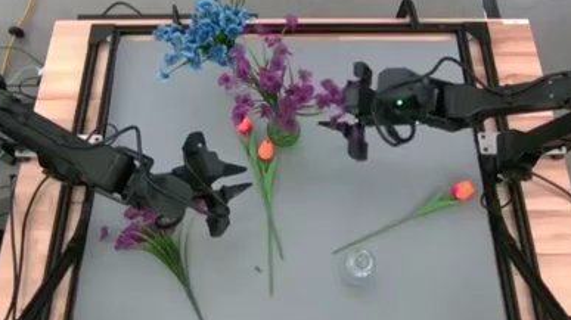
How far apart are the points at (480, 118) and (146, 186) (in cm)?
53.8
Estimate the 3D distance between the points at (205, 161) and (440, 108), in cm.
39.8
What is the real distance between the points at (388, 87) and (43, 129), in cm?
53.3
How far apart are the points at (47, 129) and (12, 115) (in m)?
0.050
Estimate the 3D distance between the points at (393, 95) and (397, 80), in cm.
2.7
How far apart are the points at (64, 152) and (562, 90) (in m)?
0.743
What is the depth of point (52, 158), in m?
0.872
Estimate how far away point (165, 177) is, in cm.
69.2
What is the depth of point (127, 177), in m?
0.738
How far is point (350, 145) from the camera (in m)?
0.840
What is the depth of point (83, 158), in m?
0.712
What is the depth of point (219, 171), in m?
0.762
